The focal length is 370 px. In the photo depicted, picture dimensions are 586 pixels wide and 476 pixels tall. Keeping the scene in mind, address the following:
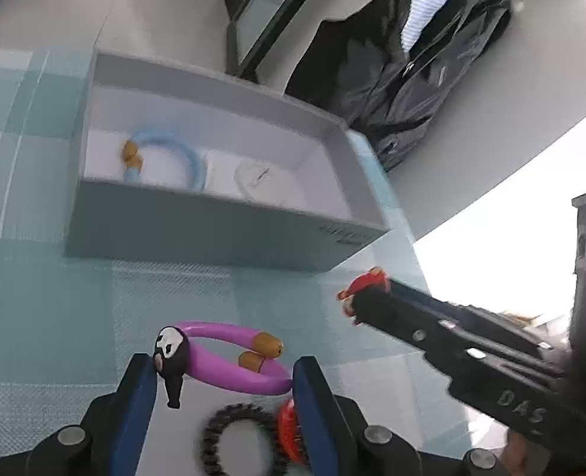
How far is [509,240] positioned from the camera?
573 millimetres

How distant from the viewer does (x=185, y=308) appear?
0.18 m

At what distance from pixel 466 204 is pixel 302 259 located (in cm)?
37.0

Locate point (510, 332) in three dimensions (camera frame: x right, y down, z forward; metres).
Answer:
(0.122, 0.046, 0.171)

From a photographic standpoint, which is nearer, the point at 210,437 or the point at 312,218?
the point at 210,437

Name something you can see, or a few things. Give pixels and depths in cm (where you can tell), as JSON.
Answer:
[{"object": "purple bracelet", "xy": [217, 330]}, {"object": "grey box", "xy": [211, 227], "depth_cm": 17.1}, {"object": "black-and-white ghost-face charm", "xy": [171, 353], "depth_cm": 10.2}]

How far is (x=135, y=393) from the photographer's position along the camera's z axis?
0.278 ft

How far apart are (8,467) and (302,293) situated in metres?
0.20

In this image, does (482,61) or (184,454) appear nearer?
(184,454)

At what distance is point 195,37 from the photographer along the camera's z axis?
1.25m

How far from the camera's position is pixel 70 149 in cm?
18.6

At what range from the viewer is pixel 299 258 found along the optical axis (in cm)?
22.9

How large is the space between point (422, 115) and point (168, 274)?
0.47 metres

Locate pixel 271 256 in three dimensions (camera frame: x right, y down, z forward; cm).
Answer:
(-1.3, 1.1, 21.6)

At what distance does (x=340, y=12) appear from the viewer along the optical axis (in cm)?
78.8

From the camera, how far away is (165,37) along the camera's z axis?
3.716 feet

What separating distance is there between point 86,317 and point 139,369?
7.4 centimetres

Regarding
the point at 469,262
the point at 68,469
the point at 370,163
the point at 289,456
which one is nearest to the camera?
the point at 68,469
